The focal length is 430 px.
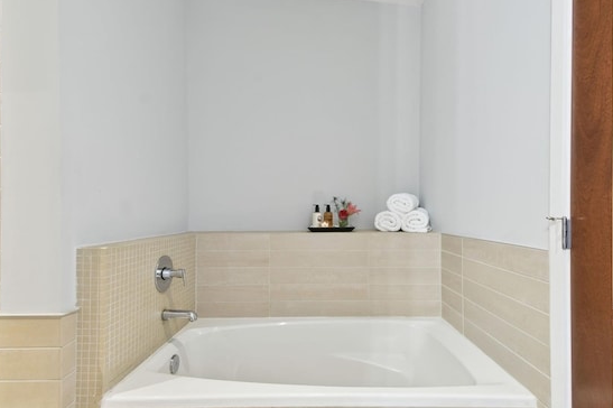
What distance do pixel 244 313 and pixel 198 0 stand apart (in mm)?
1868

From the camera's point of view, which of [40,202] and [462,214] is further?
[462,214]

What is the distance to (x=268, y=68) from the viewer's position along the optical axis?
262cm

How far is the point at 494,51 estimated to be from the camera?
1591 millimetres

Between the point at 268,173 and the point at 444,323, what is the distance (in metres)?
1.31

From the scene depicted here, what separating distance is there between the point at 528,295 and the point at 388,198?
4.24 ft

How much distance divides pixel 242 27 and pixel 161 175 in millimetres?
1104

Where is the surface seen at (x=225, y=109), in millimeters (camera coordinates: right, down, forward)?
(-486, -569, 2603)

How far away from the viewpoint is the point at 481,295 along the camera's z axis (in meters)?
1.67

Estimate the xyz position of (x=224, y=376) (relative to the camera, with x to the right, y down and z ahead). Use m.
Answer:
(-0.39, 0.83, 2.04)

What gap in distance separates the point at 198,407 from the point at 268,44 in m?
2.09

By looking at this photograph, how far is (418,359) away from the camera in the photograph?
2.02 meters

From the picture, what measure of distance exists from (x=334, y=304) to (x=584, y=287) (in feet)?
4.55

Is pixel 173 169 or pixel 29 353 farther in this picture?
pixel 173 169

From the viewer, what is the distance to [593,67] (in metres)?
1.02

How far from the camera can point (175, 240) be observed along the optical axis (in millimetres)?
2010

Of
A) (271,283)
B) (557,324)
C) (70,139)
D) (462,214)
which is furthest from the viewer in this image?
(271,283)

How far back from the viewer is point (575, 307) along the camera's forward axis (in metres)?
1.08

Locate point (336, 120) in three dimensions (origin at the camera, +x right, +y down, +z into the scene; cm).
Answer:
(19, -51, 262)

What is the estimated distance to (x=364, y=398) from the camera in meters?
1.25

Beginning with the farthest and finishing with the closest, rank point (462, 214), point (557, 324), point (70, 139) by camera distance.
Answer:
point (462, 214)
point (70, 139)
point (557, 324)

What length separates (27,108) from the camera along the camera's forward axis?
1273mm

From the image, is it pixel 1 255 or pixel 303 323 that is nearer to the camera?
pixel 1 255
